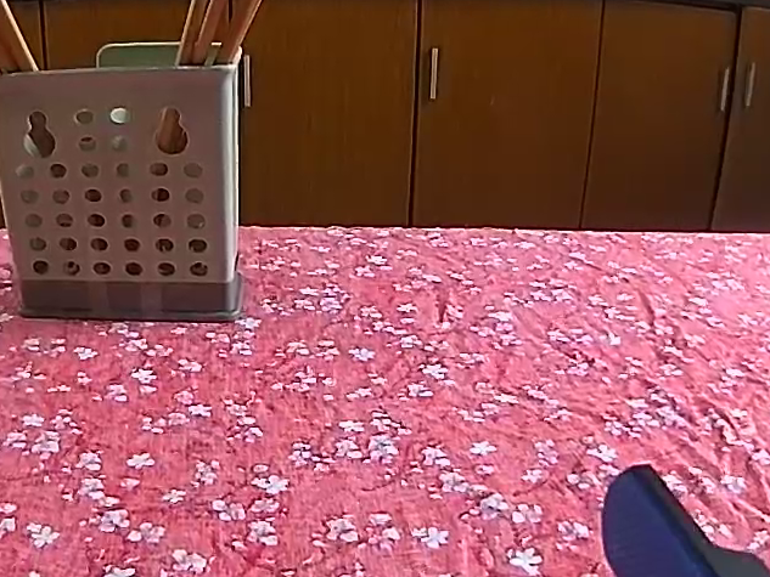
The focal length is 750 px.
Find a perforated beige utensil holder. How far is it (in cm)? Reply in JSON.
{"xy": [114, 156], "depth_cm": 38.3}
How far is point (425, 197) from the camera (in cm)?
165.7
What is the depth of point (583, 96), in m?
1.579
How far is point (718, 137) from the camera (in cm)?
163.8
